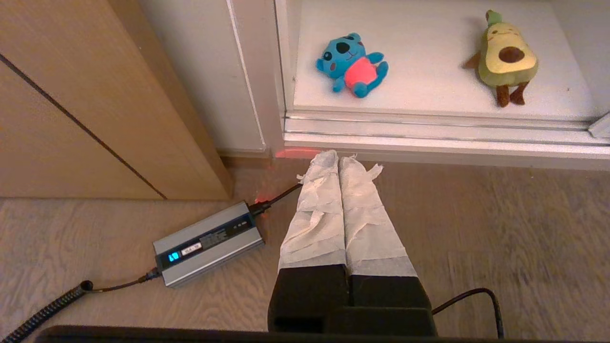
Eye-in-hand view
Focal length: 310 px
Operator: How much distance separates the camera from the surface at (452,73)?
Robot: About 81.7 cm from the camera.
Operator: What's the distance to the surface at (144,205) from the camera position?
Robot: The depth is 75.1 cm.
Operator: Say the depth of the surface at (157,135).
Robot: I'd say 47.8 cm.
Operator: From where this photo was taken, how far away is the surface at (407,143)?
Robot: Close to 74.4 cm.
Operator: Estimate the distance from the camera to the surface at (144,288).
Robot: 67.1 cm.
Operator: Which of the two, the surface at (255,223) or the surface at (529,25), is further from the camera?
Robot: the surface at (529,25)
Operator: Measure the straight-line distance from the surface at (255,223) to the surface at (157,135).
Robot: Looks like 33.0 cm.
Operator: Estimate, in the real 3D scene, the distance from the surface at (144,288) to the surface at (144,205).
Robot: Straight line: 19.6 cm.
